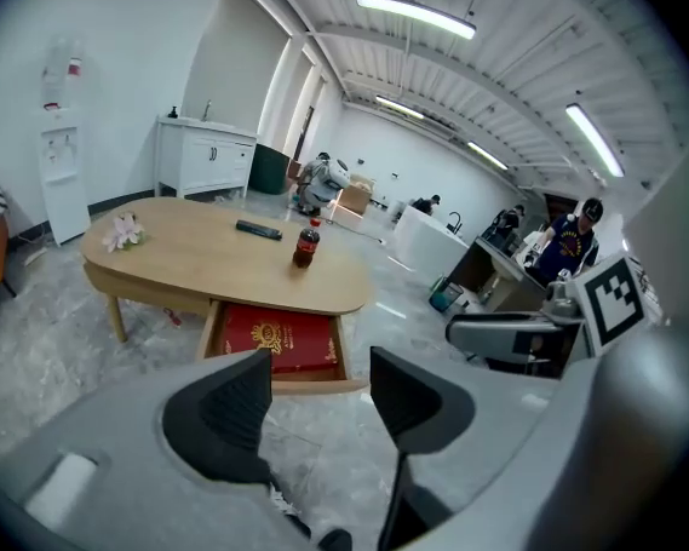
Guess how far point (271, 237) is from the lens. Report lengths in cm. 62.6 centimetres
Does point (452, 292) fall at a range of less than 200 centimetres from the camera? Yes
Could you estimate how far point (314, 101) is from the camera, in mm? 3169 millimetres
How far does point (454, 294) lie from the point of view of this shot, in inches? 65.5 inches
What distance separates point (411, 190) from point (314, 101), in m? 3.567 metres
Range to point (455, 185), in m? 4.623 metres
